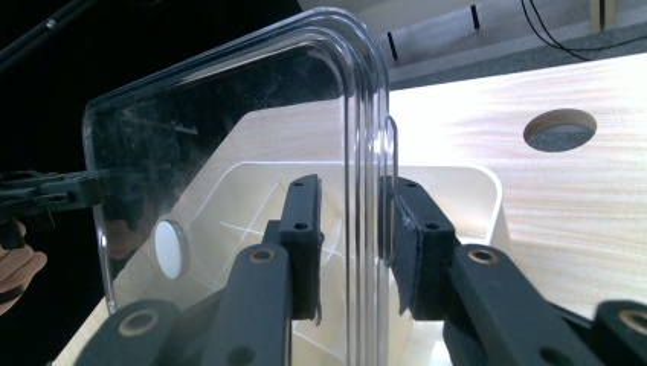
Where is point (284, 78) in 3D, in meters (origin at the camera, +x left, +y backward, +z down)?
(0.016, -0.139, -0.044)

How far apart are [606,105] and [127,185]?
15.42 inches

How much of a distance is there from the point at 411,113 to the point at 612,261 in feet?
0.794

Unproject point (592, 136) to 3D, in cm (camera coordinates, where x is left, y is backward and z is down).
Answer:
(-21.4, -26.1, -3.7)

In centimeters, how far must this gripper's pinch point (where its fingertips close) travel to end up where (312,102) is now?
4.9

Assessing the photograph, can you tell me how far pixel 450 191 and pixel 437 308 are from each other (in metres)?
0.164

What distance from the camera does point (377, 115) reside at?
91mm

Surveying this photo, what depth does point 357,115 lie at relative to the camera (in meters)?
0.090

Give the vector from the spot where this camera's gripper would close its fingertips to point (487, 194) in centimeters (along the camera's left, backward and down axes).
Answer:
(-9.4, -9.4, 0.1)

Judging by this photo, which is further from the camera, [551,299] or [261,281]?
[551,299]

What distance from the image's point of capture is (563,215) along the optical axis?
0.751 feet

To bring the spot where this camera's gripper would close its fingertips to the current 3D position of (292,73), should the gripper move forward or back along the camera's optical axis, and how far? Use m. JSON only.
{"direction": "forward", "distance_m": 0.020}

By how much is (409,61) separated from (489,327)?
1.800m

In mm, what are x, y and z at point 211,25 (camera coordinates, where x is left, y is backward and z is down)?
(455, -1347, -643)

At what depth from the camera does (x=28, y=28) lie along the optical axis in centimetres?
101.0

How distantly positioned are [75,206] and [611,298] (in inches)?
15.06

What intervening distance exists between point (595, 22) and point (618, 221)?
131.9 centimetres

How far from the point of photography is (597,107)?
0.266m

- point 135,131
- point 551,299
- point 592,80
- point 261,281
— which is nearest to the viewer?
point 261,281

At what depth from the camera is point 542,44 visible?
1.224 metres

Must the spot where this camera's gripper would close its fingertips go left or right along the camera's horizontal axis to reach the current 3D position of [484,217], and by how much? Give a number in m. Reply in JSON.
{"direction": "right", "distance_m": 0.104}

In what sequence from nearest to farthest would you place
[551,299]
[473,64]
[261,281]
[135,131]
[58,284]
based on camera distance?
[261,281] < [551,299] < [135,131] < [58,284] < [473,64]

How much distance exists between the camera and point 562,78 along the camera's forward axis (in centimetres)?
30.3

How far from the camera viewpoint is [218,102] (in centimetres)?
18.3

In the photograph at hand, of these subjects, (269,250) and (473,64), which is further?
(473,64)

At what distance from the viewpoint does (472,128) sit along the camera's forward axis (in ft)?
1.066

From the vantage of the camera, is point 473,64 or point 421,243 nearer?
point 421,243
